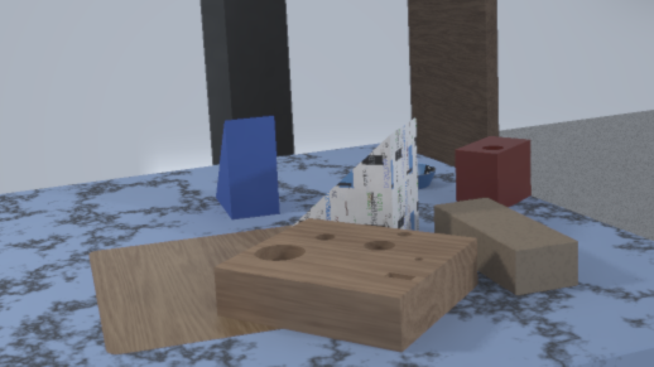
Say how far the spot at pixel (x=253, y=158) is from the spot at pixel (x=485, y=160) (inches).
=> ~9.6 in
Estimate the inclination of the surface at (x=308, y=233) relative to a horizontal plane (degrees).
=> ~0 degrees
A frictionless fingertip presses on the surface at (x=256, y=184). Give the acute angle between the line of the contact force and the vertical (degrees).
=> ~90 degrees
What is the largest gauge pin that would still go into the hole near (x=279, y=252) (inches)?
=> ~1.6 in
